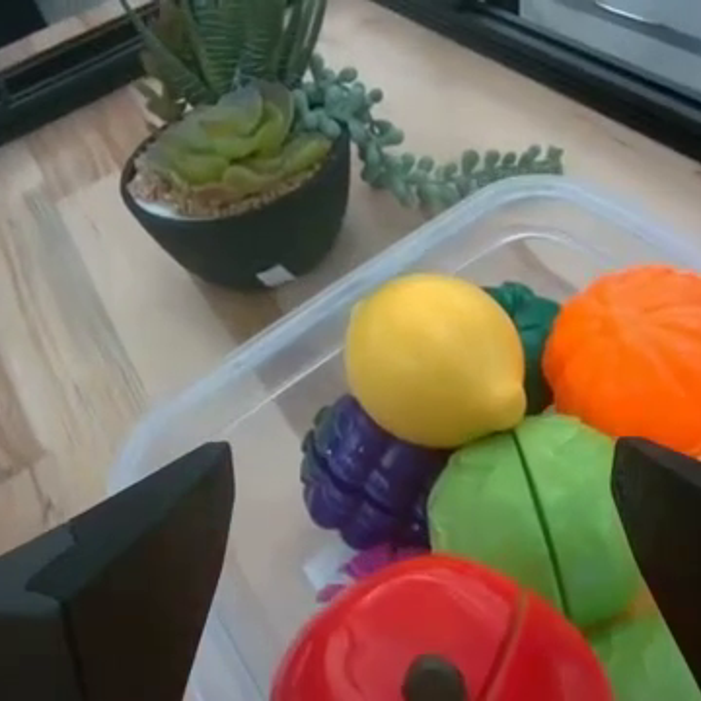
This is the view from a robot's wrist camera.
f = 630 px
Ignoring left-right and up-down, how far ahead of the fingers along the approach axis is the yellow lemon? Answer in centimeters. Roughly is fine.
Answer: 5 centimetres forward.
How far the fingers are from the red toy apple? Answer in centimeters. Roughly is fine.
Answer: Looks like 3 centimetres.
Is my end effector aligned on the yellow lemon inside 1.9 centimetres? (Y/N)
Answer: Y
